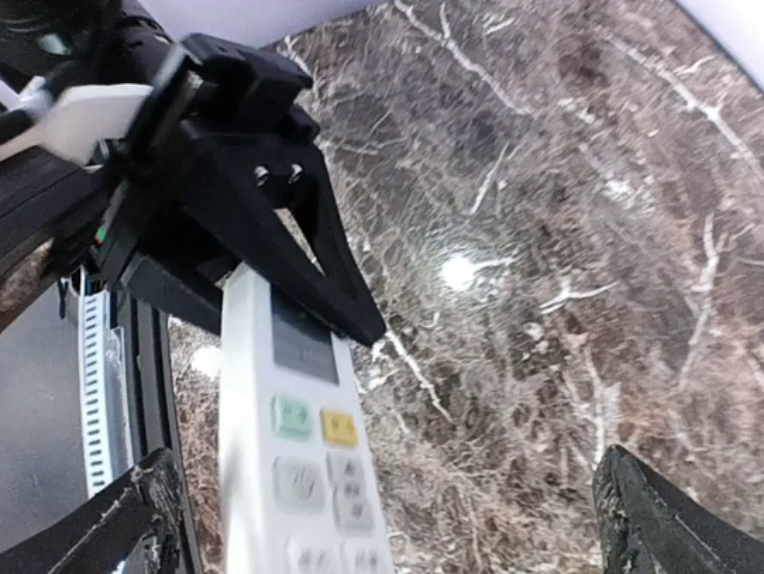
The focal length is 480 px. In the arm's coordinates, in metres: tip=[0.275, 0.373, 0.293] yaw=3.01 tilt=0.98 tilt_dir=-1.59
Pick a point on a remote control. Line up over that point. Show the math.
Remote control: pixel (300, 499)
Going straight down, the gripper lands at: (452, 485)
Offset right in the picture ≈ -0.016 m
Offset up in the picture ≈ -0.004 m
Picture right, in the arm's axes = (cos(yaw), sin(yaw)) = (cos(3.01), sin(3.01)) = (-0.991, 0.131)
Picture up, in the arm's axes = (-sin(yaw), cos(yaw)) = (-0.131, -0.991)
Move = offset right * picture right + offset up * picture up = -0.016 * (-0.991, 0.131) + (-0.004) * (-0.131, -0.991) = (0.016, 0.002) m
Target = tip + move = (0.275, 0.373) + (0.016, 0.002) = (0.291, 0.375) m
Distance to move = sqrt(0.016^2 + 0.002^2) = 0.016 m
Lined up before moving (within 0.02 m)? 0.016 < 0.02, so yes
